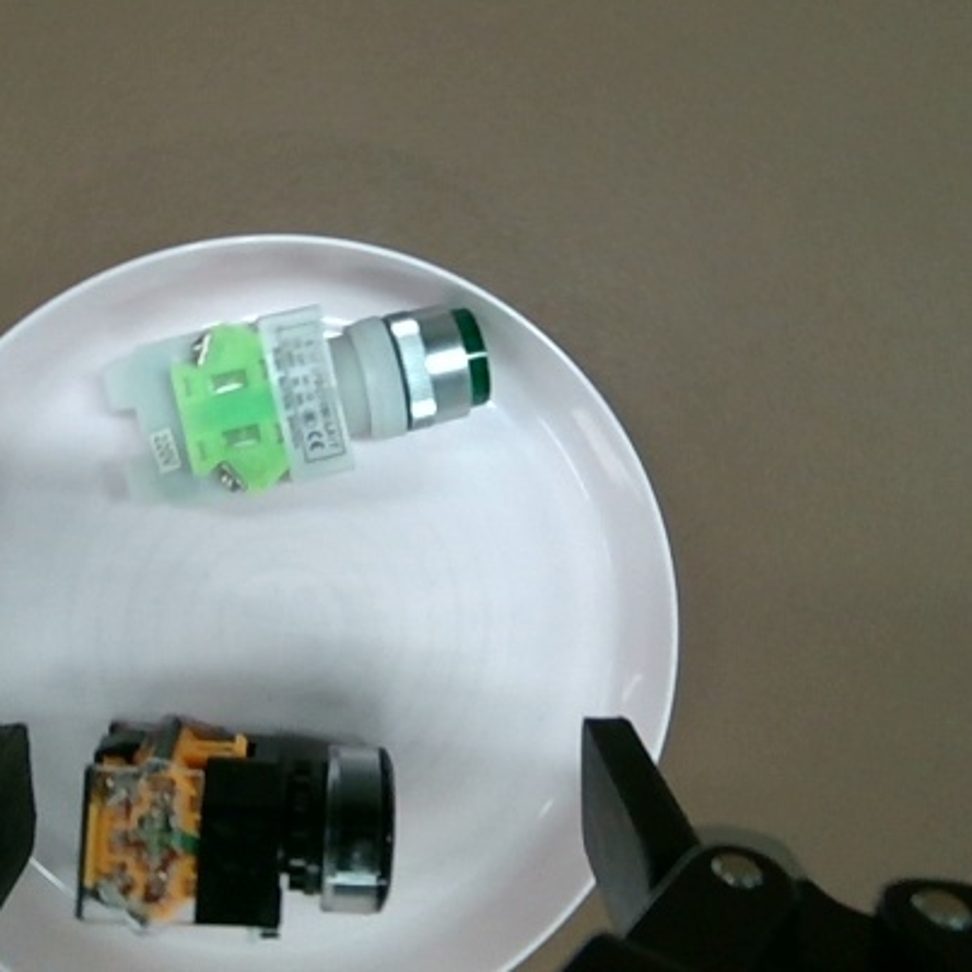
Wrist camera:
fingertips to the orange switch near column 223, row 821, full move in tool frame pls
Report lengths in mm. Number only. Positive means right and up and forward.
[-20, -34, 30]
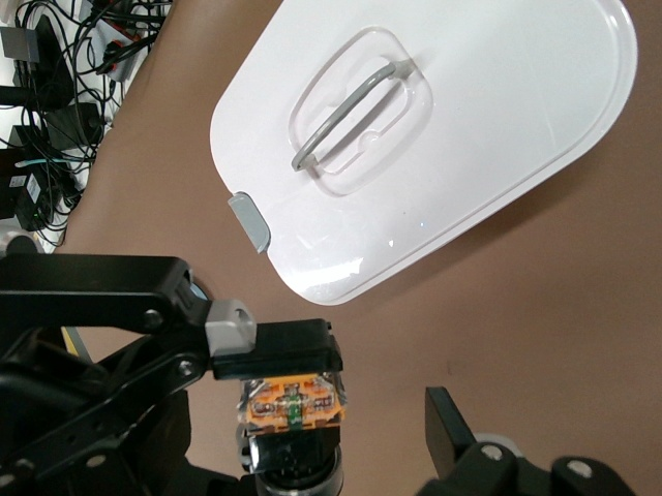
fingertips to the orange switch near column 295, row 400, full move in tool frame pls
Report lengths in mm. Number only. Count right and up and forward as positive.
[-10, -29, 52]
